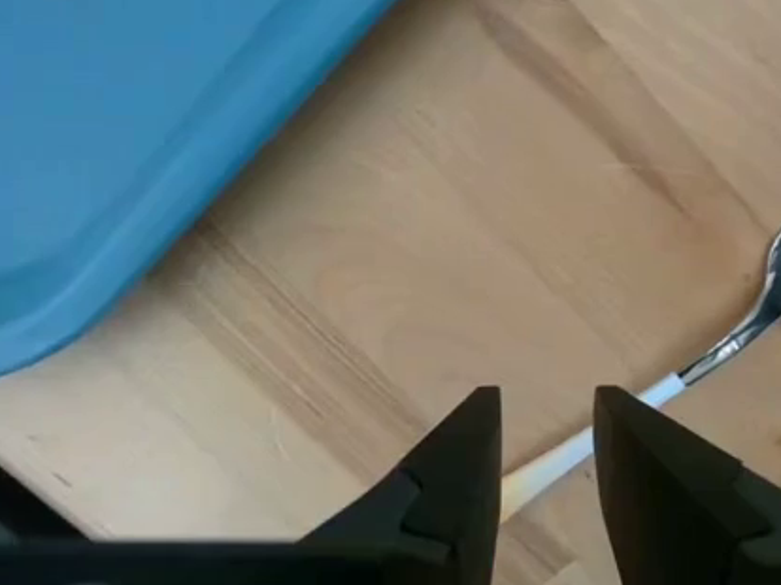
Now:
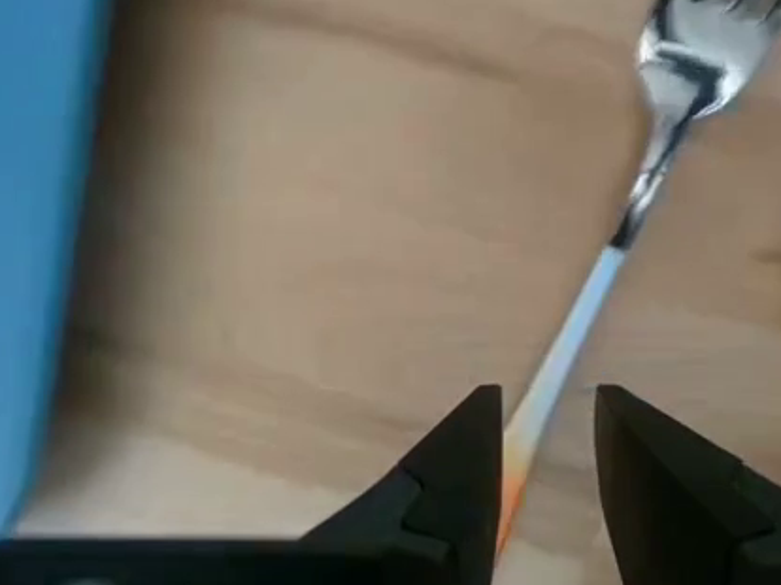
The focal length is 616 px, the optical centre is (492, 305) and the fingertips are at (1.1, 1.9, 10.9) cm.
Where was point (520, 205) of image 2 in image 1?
[623, 306]
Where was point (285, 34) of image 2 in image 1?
[514, 69]
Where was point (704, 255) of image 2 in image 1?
[739, 418]
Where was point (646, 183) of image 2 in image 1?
[725, 342]
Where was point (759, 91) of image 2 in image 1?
out of view
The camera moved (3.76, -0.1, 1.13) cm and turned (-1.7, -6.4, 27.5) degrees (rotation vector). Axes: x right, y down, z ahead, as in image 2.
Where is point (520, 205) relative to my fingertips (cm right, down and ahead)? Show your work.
Same point in image 1: (623, 306)
Lens distortion: small
Without the rotation = (623, 306) rotated by (1.7, 6.4, -27.5) degrees = (675, 209)
Parallax in x = 675 - 520 = 155 px
Pixels from centre = 675 - 492 = 183 px
Depth = (focal length × move right - pixels from centre × move ahead) / parallax = (616 × 3.76 - 183 × 1.13) / 155 = (2316.16 - 206.79) / 155 = 2109.37 / 155 = 13.6 cm
Right of the camera = (x - centre x) × depth / focal length = (520 - 492) × 13.6 / 616 = 0.6 cm
Down from the camera = (y - centre y) × depth / focal length = (205 - 305) × 13.6 / 616 = -2.2 cm
Offset = (right, down, depth) - fingertips = (0.6, -2.2, 13.6) - (1.1, 1.9, 10.9) = (-0.5, -4.1, 2.7) cm
Between the fingers? no
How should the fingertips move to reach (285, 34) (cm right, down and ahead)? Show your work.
Same point in image 1: (514, 69)
Lens distortion: small
Without the rotation = (514, 69) rotated by (1.7, 6.4, -27.5) degrees = (464, 49)
Parallax in x = 464 - 285 = 179 px
Pixels from centre = 464 - 492 = -28 px
Depth = (focal length × move right - pixels from centre × move ahead) / parallax = (616 × 3.76 - (-28) × 1.13) / 179 = (2316.16 - (-31.64)) / 179 = 2347.8 / 179 = 13.1 cm
Right of the camera = (x - centre x) × depth / focal length = (285 - 492) × 13.1 / 616 = -4.4 cm
Down from the camera = (y - centre y) × depth / focal length = (34 - 305) × 13.1 / 616 = -5.8 cm
Offset = (right, down, depth) - fingertips = (-4.4, -5.8, 13.1) - (1.1, 1.9, 10.9) = (-5.5, -7.7, 2.2) cm
Between the fingers? no
